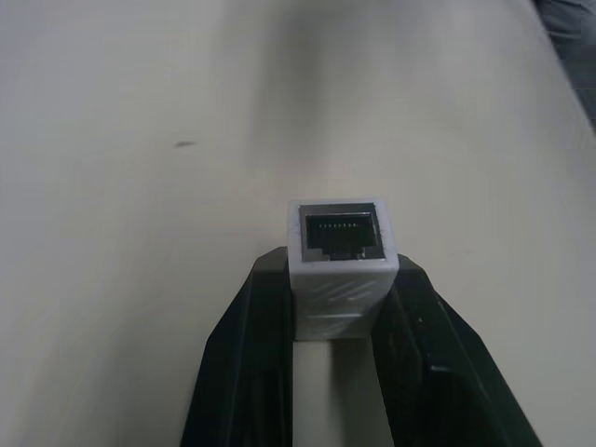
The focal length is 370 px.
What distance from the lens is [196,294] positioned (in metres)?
0.101

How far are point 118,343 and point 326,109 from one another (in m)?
0.112

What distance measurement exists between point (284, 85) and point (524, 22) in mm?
166

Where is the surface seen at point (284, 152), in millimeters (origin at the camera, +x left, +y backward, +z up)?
(5, -135, 27)

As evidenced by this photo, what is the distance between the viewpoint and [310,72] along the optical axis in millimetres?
163

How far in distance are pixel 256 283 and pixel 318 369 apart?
0.031m

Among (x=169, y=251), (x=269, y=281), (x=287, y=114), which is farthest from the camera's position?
(x=287, y=114)

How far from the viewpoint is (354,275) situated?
0.069 meters

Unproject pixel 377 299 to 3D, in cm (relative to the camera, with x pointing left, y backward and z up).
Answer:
(-1.6, -7.6, -1.5)

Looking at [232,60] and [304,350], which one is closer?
[304,350]

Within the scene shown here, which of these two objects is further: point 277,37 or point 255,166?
point 277,37

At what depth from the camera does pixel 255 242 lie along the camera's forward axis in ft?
0.367

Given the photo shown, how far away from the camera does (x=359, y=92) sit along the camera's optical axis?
0.159m

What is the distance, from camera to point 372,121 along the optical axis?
0.490 feet

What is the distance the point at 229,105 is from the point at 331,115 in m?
0.041

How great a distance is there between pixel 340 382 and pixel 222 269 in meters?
0.044

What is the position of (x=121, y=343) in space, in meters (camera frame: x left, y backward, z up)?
(0.045, -0.092, -0.030)

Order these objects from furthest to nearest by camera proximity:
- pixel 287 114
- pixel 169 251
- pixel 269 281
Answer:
pixel 287 114 > pixel 169 251 > pixel 269 281

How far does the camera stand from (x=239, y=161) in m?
0.130

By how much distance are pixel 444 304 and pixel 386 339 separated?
14 millimetres

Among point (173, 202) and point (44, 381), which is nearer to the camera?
point (44, 381)

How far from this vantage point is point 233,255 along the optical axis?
108mm

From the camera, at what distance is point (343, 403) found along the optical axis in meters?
0.086
